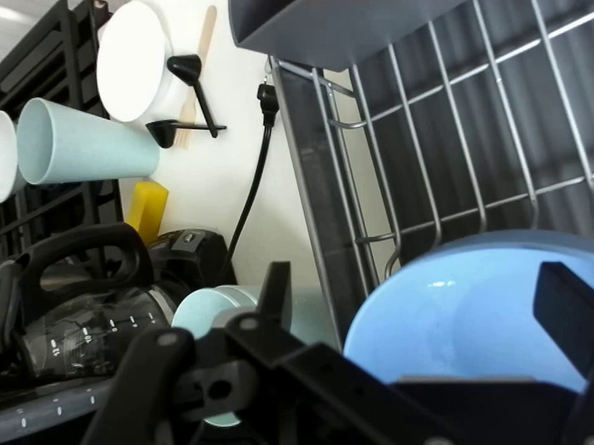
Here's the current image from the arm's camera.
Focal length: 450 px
Operator: what is the distance from camera to the spot at pixel (x=408, y=172) minus the distance to the spot at pixel (x=391, y=319)
(A) 9.0 centimetres
(B) 4.7 centimetres
Robot: A
Operator: what is the distance from camera to the spot at pixel (x=224, y=161) minus the distance to the spot at pixel (x=404, y=51)
(A) 26.6 centimetres
(B) 18.2 centimetres
Robot: B
Operator: what is the distance from camera to the spot at pixel (x=297, y=315) minus the distance to the spot at pixel (x=356, y=389)
(A) 13.1 centimetres
(B) 23.9 centimetres
Robot: B
Operator: How far is the spot at pixel (x=408, y=172) located from the spot at pixel (x=344, y=167)?
(A) 3.1 centimetres
(B) 4.6 centimetres
(C) 2.2 centimetres
(D) 6.6 centimetres
Robot: B
Operator: how far away is the spot at pixel (x=344, y=167) from the camera in this shot
(A) 32.9 centimetres
(B) 20.5 centimetres
Robot: A
Operator: If you stretched a string from the spot at pixel (x=224, y=161) straight to the spot at pixel (x=404, y=51), how long would it be?
(A) 6.4 centimetres
(B) 12.5 centimetres
(C) 3.3 centimetres
(D) 24.4 centimetres
Robot: D
